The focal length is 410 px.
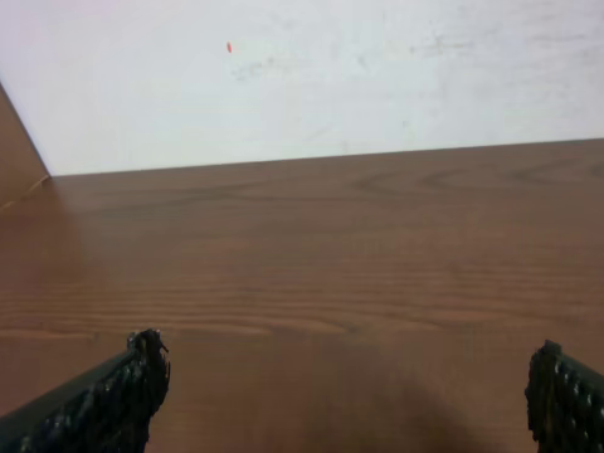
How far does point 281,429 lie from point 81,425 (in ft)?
0.680

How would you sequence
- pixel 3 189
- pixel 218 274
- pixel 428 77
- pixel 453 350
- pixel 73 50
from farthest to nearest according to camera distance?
pixel 3 189, pixel 73 50, pixel 428 77, pixel 218 274, pixel 453 350

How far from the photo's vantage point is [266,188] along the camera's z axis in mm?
560

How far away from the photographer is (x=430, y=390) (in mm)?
264

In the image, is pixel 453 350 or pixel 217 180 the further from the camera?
pixel 217 180

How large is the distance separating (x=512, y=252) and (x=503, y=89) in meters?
0.279

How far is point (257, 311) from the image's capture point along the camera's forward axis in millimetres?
358

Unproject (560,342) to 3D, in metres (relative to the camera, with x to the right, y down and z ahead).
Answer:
(0.186, 0.084, 0.275)

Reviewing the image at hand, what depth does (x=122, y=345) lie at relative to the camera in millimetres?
350

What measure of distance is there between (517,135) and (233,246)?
0.430 meters

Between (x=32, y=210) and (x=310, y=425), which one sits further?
(x=32, y=210)

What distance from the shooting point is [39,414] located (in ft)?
0.227

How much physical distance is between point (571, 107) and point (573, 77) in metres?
0.042

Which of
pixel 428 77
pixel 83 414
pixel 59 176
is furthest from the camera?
pixel 59 176

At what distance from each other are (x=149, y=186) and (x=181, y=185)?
0.051 metres

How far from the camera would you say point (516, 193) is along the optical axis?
1.484ft

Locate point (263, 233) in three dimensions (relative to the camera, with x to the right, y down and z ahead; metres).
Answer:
(-0.041, 0.008, 0.464)

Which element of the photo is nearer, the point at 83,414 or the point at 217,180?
the point at 83,414

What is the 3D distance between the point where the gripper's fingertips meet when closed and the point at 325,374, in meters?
0.209

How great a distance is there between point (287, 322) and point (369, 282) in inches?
3.22

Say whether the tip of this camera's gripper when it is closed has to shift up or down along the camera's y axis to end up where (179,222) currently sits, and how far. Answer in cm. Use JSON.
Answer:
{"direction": "up", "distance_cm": 3.9}

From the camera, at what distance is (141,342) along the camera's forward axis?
0.325 feet

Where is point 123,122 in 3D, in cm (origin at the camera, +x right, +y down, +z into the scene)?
(-26.2, -15.5, 63.6)

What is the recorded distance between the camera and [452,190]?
480mm

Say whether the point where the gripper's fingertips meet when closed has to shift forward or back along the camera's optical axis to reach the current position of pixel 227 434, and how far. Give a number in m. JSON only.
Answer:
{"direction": "forward", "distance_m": 0.171}

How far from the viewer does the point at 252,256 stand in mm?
429

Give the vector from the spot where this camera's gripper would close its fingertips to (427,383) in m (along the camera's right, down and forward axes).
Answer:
(0.076, 0.073, 0.175)
